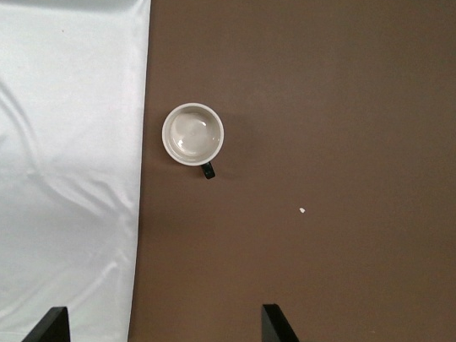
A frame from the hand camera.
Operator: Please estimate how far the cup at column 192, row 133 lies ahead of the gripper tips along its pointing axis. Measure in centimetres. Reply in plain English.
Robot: Looking down the gripper's axis, the fingertips are behind the cup at column 192, row 133 by 43.3 centimetres.
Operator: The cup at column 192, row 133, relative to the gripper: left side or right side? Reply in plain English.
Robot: The side of the gripper that the cup at column 192, row 133 is on is the right.
